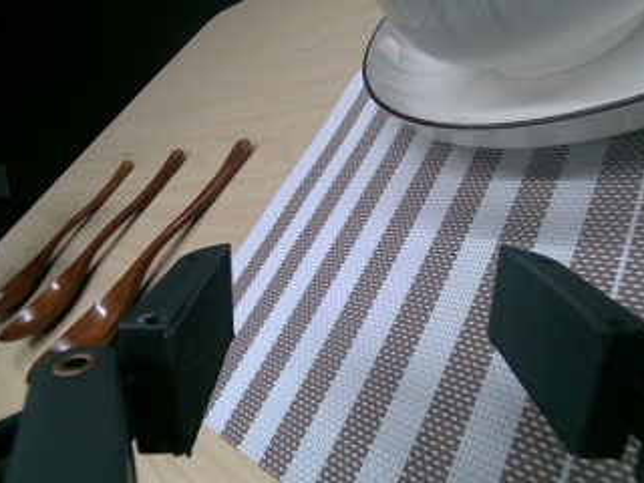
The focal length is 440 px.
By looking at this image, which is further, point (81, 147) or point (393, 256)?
point (81, 147)

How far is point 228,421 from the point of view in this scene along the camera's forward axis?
0.15 m

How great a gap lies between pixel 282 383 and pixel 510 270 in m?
0.10

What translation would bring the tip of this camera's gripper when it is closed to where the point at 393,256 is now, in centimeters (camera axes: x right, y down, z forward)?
(1.8, -0.1, 4.8)

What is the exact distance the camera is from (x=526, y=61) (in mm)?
141

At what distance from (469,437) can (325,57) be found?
28.8 centimetres

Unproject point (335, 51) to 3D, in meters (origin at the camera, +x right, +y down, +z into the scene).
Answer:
(0.010, -0.140, 0.321)

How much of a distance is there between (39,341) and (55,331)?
18 mm

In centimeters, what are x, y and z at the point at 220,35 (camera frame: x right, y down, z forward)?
(-13.9, -28.2, 59.4)

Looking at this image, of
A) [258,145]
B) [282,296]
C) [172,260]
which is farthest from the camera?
[258,145]

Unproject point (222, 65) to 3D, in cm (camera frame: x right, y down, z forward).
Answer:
(-11.0, -19.5, 48.3)

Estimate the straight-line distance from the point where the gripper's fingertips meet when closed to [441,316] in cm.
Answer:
3.9

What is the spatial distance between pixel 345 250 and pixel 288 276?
28 mm

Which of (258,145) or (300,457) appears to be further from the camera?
(258,145)

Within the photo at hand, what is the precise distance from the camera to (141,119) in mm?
534

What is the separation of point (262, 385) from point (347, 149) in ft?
0.41

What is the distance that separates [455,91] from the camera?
0.620 ft

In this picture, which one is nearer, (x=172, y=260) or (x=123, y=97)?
(x=172, y=260)

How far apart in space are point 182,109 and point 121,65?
882mm

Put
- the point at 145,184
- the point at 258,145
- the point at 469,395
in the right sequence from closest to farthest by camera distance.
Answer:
the point at 469,395 < the point at 258,145 < the point at 145,184

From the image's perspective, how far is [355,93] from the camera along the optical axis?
10.22 inches

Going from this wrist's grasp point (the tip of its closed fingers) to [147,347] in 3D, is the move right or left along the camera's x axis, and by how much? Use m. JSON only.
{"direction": "left", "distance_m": 0.035}

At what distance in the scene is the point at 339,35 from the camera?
1.102 ft

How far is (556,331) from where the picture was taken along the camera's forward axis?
0.225ft

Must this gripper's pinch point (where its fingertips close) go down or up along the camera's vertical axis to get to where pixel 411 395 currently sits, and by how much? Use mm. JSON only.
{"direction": "down", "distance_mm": 37}

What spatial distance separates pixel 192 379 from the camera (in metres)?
0.07

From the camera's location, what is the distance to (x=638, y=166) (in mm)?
129
